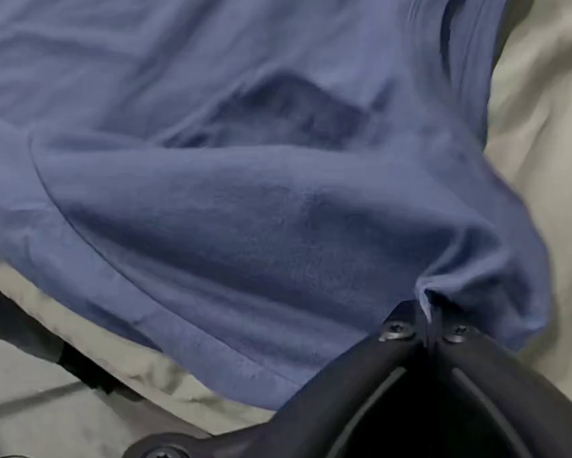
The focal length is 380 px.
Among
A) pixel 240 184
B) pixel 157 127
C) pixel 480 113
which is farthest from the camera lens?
pixel 157 127

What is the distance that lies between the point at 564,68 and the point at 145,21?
0.249 metres

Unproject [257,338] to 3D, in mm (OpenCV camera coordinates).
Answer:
(-13, 42, 151)

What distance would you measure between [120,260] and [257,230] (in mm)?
69

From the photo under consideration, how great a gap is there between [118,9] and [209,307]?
18.1cm

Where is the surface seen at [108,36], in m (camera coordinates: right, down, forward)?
(-0.113, -0.101, 0.198)

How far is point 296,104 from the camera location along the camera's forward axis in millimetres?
175

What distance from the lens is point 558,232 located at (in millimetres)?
146

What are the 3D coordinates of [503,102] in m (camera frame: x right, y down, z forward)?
(0.108, -0.063, 0.162)

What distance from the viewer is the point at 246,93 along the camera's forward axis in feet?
0.579

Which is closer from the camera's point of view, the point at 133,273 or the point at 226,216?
the point at 226,216

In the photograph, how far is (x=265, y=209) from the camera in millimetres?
139

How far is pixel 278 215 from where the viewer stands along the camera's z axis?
0.452 ft

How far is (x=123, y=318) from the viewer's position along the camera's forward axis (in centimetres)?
16.0

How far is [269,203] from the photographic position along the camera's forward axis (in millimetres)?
138

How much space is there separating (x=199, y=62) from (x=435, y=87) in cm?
12.2

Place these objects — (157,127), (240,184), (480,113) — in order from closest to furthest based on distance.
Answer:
(240,184), (480,113), (157,127)

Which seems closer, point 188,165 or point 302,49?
point 188,165

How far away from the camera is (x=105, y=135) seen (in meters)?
0.183

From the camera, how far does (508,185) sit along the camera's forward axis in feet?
0.497

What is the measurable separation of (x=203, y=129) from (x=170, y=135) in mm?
18
